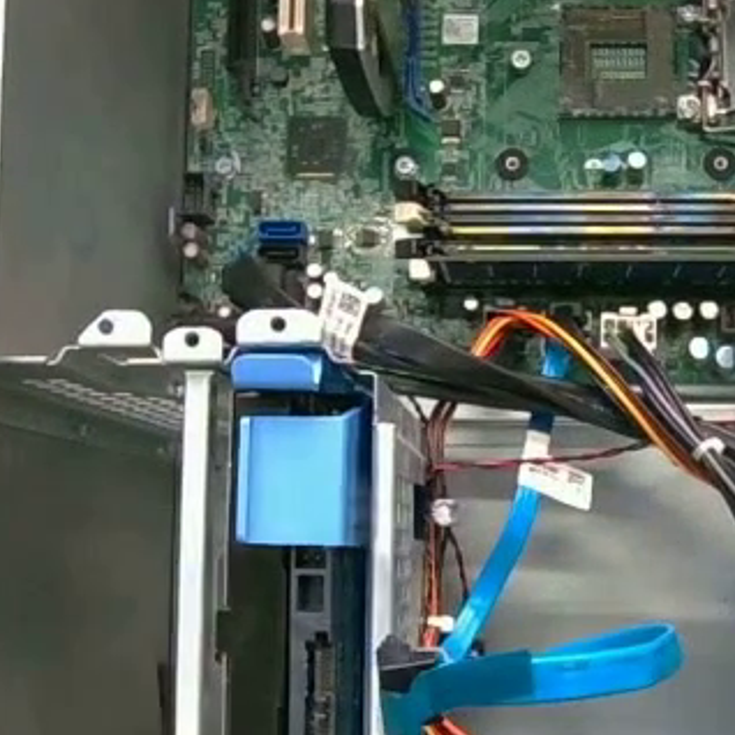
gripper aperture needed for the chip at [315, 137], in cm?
Approximately 2.2 cm
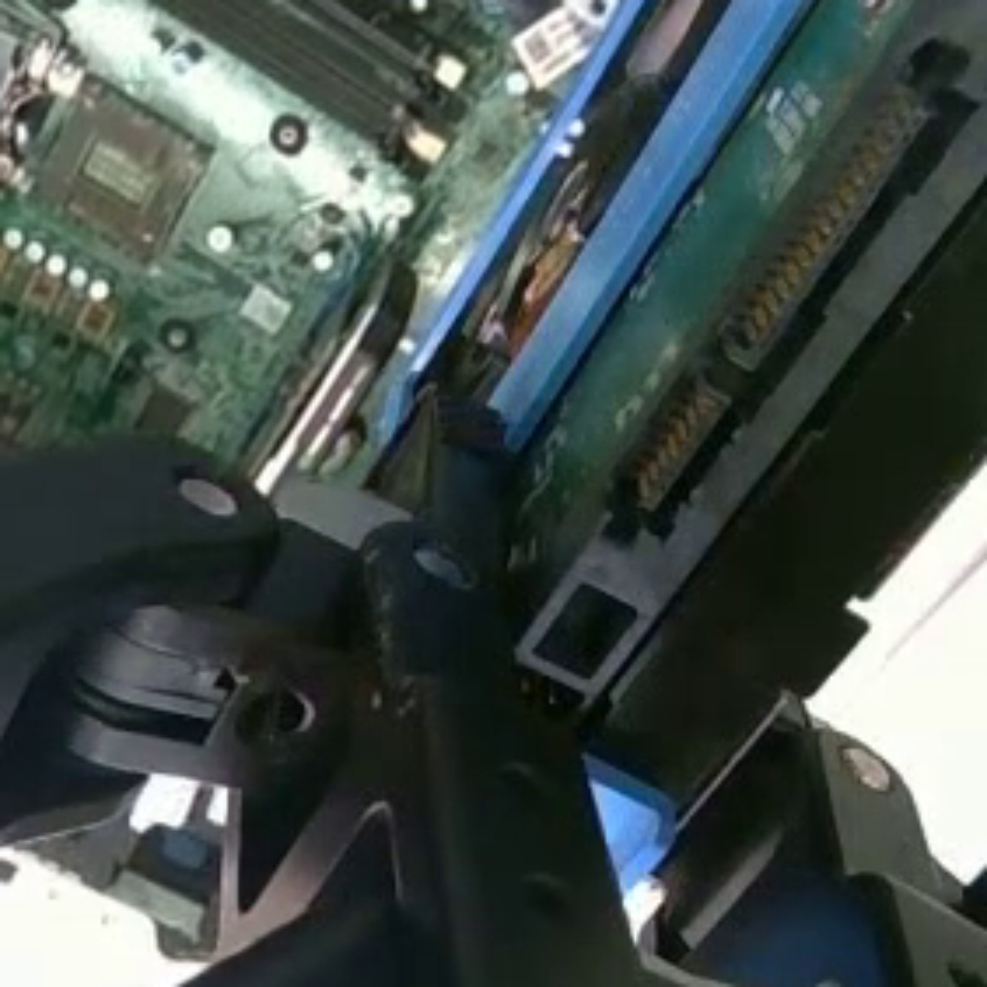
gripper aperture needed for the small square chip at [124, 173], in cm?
Approximately 4.1 cm
